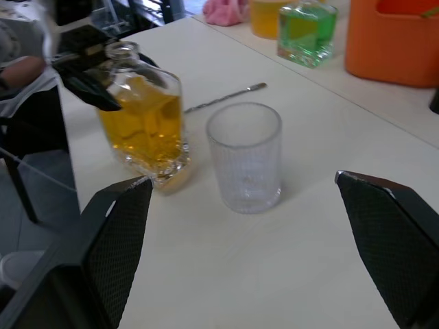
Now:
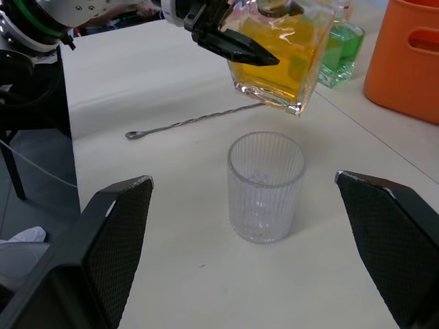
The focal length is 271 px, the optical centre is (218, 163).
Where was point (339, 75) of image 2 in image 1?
[319, 55]
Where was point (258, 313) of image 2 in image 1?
[254, 276]
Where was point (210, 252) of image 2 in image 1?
[205, 227]
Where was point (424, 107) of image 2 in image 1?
[403, 71]
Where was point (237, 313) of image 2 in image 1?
[233, 278]
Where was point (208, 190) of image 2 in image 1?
[199, 173]
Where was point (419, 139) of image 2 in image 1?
[402, 103]
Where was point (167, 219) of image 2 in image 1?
[161, 203]
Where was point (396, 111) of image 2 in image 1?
[378, 80]
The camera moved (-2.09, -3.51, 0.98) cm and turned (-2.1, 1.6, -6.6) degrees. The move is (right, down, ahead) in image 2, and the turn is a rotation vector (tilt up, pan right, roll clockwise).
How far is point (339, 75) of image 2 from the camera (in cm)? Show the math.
Same point in image 1: (319, 55)
Lens distortion: small
Without the rotation = (319, 55) rotated by (2.1, -1.6, 6.6) degrees = (324, 57)
Parallax in y = 57 - 75 = -18 px
Pixels from centre = 57 - 163 = -106 px
Depth = (focal length × move down - pixels from centre × move ahead) / parallax = (271 × (-3.51) - (-106) × 0.98) / (-18) = (-951.21 - (-103.88)) / (-18) = -847.33 / (-18) = 47.1 cm
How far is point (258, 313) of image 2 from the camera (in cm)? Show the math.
Same point in image 1: (254, 276)
Lens distortion: small
Without the rotation = (254, 276) rotated by (2.1, -1.6, 6.6) degrees = (233, 267)
Parallax in y = 267 - 313 = -46 px
Pixels from centre = 267 - 163 = 104 px
Depth = (focal length × move down - pixels from centre × move ahead) / parallax = (271 × (-3.51) - 104 × 0.98) / (-46) = (-951.21 - 101.92) / (-46) = -1053.13 / (-46) = 22.9 cm
